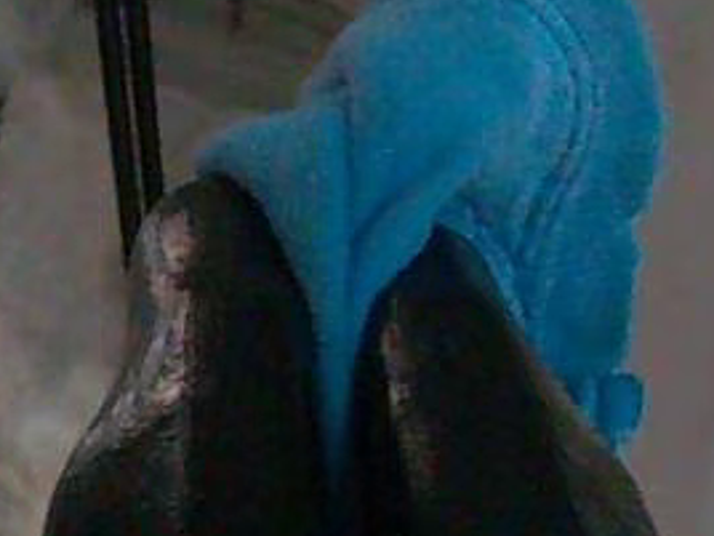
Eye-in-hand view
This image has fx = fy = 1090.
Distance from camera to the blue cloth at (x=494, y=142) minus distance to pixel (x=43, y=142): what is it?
-101.0 centimetres
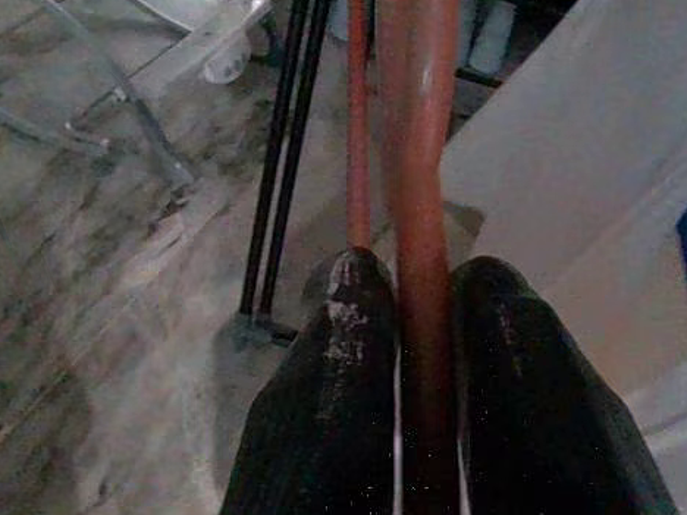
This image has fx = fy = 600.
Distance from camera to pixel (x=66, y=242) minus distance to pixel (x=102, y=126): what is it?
-14.4 centimetres
